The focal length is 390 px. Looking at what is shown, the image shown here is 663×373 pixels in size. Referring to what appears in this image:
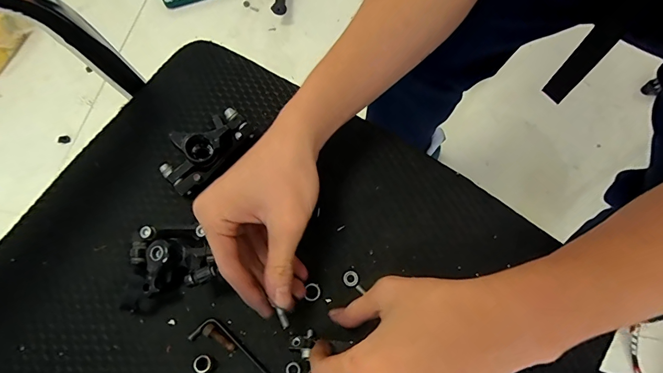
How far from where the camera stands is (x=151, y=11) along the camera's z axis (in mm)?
1012

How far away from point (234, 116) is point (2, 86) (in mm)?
883

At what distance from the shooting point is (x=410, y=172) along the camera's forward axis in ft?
1.150

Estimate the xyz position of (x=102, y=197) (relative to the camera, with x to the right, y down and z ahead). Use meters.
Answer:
(-0.199, 0.009, 0.341)

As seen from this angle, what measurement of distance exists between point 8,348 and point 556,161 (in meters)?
0.956

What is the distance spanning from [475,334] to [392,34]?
21.0 centimetres

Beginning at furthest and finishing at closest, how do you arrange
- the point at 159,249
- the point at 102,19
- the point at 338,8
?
the point at 102,19 → the point at 338,8 → the point at 159,249

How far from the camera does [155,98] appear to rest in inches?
15.05

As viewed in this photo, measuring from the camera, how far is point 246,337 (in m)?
0.310

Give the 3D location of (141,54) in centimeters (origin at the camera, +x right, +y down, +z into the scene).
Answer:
(-47.8, -33.3, 98.6)

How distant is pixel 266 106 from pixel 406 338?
24.8 cm

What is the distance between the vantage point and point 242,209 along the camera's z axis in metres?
0.263

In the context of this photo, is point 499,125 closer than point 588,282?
No

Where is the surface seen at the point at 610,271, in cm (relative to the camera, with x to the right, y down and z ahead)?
(15.8, 4.8, 22.2)

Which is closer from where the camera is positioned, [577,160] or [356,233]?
[356,233]

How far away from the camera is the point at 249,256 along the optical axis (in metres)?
0.287

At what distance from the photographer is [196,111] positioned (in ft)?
1.227

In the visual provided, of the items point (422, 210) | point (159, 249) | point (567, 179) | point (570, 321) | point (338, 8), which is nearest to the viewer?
point (570, 321)

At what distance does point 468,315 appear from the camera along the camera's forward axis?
222mm

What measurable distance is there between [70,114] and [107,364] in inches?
31.30

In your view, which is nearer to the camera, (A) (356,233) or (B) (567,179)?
(A) (356,233)

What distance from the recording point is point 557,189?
83.4 centimetres

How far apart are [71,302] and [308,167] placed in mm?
226
